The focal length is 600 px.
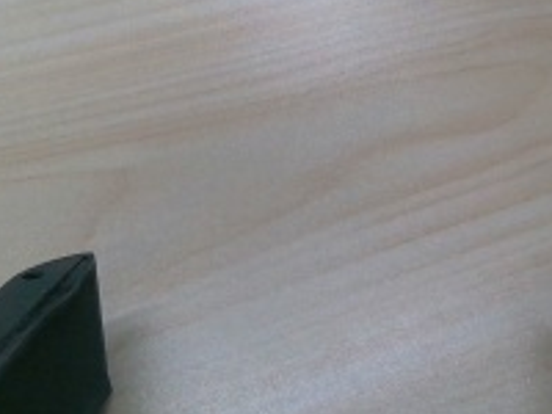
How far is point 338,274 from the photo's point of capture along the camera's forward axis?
145 millimetres

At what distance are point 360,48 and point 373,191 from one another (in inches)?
2.10

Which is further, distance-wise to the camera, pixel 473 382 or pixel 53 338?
pixel 473 382

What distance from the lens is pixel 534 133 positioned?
168mm

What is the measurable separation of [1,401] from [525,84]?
0.534ft

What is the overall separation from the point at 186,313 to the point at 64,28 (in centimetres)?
10.9

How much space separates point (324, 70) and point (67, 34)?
0.082 meters

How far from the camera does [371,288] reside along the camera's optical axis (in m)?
0.142

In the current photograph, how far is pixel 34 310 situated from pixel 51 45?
134 mm

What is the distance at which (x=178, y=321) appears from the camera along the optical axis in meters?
0.139

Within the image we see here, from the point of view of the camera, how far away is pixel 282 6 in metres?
0.199

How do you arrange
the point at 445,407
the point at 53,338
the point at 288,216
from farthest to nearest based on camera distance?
1. the point at 288,216
2. the point at 445,407
3. the point at 53,338

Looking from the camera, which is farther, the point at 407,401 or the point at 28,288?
the point at 407,401

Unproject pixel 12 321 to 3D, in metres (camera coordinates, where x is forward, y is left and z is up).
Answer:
(0.077, 0.034, -0.015)

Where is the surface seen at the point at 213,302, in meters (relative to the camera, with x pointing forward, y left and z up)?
(0.141, 0.015, -0.023)

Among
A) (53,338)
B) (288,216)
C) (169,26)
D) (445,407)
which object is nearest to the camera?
(53,338)

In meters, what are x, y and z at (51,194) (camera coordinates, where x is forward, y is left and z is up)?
(0.160, 0.060, 0.003)

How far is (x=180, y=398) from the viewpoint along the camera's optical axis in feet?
0.423

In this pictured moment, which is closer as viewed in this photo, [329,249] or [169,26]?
[329,249]

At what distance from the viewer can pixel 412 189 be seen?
6.22 inches

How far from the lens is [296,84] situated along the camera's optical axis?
180 millimetres

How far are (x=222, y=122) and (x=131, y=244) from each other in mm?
45

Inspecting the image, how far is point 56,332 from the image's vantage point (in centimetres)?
8.3
